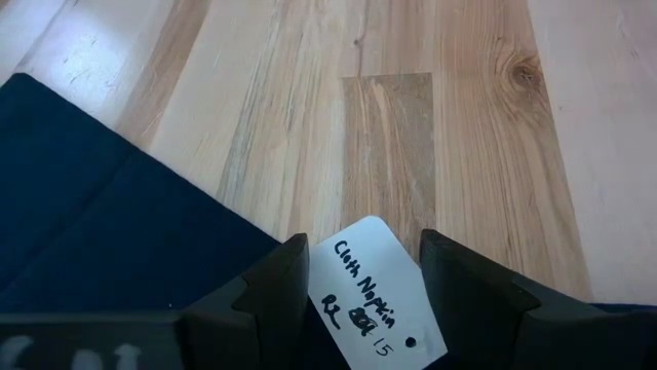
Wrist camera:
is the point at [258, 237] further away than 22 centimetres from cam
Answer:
no
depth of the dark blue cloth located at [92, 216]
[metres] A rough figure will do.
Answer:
roughly 0.15 metres
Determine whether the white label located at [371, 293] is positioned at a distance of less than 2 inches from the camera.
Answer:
no
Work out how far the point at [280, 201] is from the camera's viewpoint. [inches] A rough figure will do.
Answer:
roughly 5 inches
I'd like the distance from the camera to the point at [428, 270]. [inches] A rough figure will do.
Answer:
roughly 4 inches
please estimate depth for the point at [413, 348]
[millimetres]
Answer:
roughly 93 millimetres
